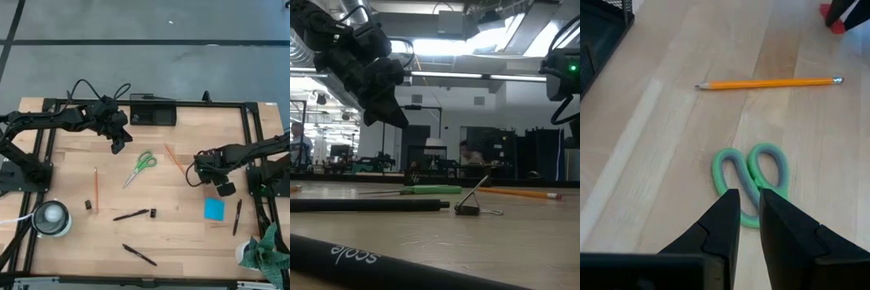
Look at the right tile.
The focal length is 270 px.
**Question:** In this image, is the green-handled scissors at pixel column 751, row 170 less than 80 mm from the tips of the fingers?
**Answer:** No.

